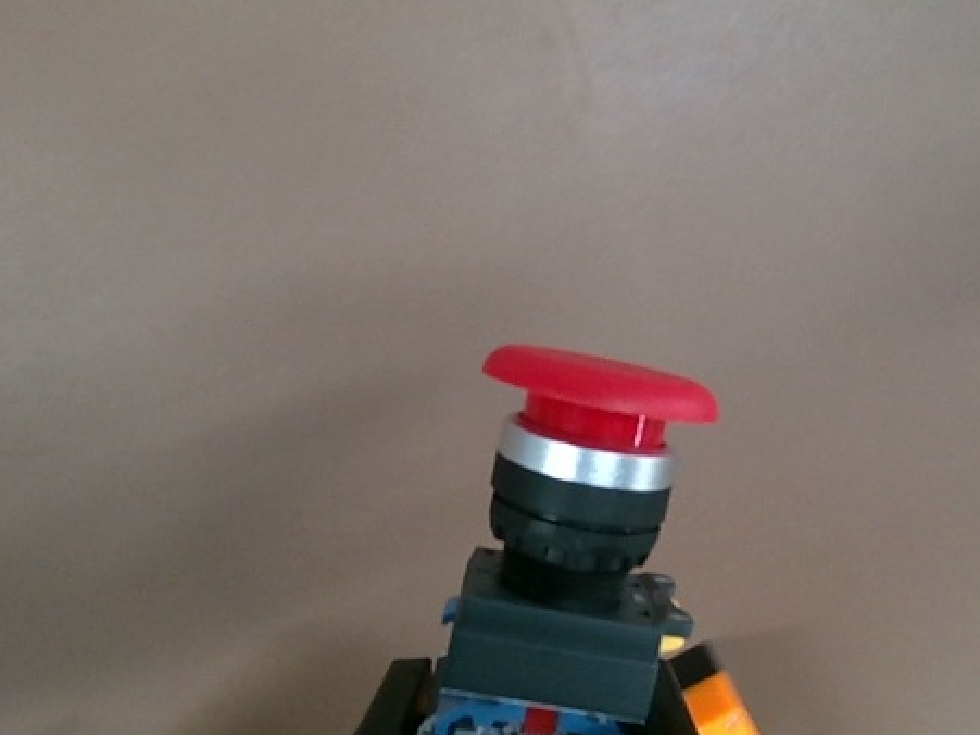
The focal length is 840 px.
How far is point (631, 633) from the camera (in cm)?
12.5
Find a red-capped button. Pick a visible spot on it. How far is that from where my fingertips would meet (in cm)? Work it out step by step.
Where the fingertips would meet: at (531, 701), depth ≈ 16.4 cm
Red-capped button: at (589, 401), depth ≈ 12.2 cm
Ahead = object depth − fingertip depth = 12.2 − 16.4 = -4.2 cm
Right of the fingertips ≈ 1.1 cm
Down from the fingertips ≈ -5.9 cm
Straight-line distance = √(ahead² + right² + down²) = √((-4.2)² + 1.1² + (-5.9)²) = 7.3 cm
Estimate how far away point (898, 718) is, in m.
0.481
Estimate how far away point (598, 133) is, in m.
0.386
